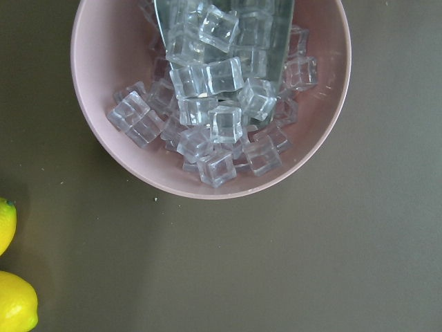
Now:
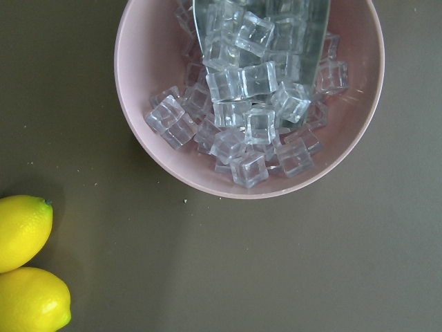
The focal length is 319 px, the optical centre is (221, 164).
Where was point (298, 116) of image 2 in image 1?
[266, 113]
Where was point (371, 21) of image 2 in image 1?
[338, 16]
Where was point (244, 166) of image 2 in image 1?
[211, 165]
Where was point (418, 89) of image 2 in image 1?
[388, 84]
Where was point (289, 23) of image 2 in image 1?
[255, 17]
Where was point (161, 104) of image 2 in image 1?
[124, 100]
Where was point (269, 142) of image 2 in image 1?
[235, 140]
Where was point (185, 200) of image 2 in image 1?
[155, 199]
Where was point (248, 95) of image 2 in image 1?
[213, 92]
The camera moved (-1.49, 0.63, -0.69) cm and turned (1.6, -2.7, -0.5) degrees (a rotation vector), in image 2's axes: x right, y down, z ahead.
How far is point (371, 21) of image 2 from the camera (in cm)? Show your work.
In image 1: (338, 16)
Lens distortion: small
With the camera's turn undone = (338, 16) rotated by (-1.6, 2.7, 0.5) degrees = (355, 25)
Parallax in x = 355 - 371 = -16 px
Pixels from centre = 355 - 221 = 134 px
Depth = (focal length * move right - pixels from centre * move ahead) / parallax = (319 * (-1.49) - 134 * (-0.69)) / (-16) = (-475.31 - (-92.46)) / (-16) = -382.85 / (-16) = 23.9 cm
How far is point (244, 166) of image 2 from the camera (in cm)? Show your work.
In image 1: (211, 165)
Lens distortion: small
With the camera's turn undone = (211, 165) rotated by (-1.6, 2.7, 0.5) degrees = (226, 174)
Parallax in x = 226 - 244 = -18 px
Pixels from centre = 226 - 221 = 5 px
Depth = (focal length * move right - pixels from centre * move ahead) / parallax = (319 * (-1.49) - 5 * (-0.69)) / (-18) = (-475.31 - (-3.45)) / (-18) = -471.86 / (-18) = 26.2 cm
